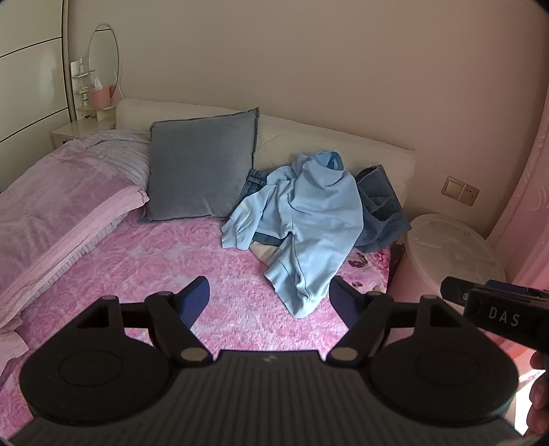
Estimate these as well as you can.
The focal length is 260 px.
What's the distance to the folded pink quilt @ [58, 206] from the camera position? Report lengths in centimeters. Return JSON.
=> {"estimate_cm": 52.9}
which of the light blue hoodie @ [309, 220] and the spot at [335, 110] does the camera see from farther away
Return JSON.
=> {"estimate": "spot at [335, 110]"}
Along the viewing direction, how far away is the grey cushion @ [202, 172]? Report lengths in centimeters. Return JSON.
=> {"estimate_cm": 73.7}
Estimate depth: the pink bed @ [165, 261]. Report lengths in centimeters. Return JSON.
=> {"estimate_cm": 65.0}
